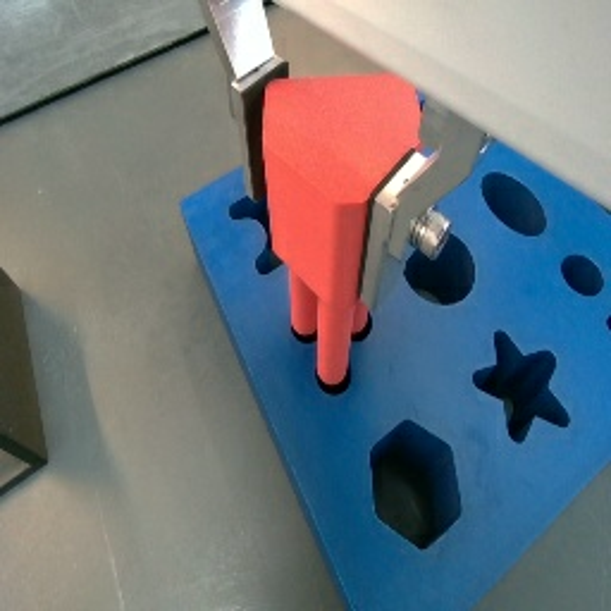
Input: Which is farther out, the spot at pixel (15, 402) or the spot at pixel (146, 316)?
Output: the spot at pixel (146, 316)
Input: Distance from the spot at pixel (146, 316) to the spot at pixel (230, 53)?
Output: 181 mm
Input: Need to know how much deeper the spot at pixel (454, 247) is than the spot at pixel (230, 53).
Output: 103 mm
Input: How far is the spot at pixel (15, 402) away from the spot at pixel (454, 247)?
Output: 275 mm
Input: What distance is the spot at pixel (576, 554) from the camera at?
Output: 198 mm
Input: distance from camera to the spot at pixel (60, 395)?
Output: 248 mm
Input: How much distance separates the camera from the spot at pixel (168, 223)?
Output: 306 mm
